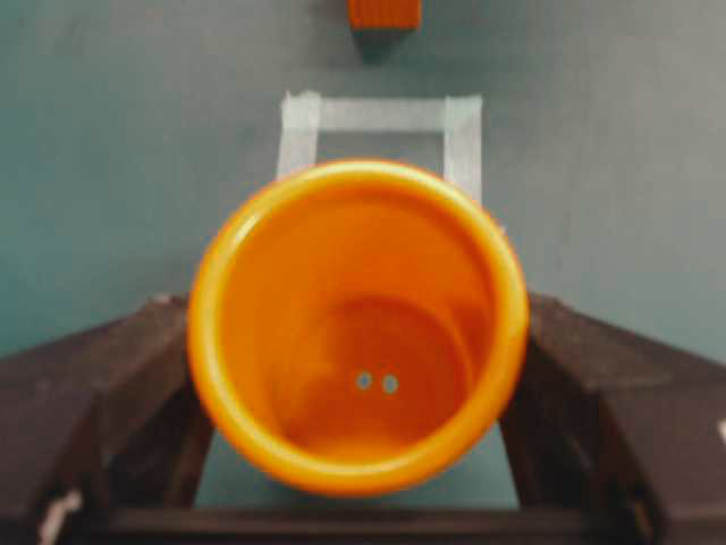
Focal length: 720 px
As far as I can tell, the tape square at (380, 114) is 222mm from the camera.
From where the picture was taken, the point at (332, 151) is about 219mm away.
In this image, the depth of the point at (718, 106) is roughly 215mm.
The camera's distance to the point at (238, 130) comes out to 225mm.
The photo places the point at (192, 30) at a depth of 242mm.
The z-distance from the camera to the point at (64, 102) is 234mm.
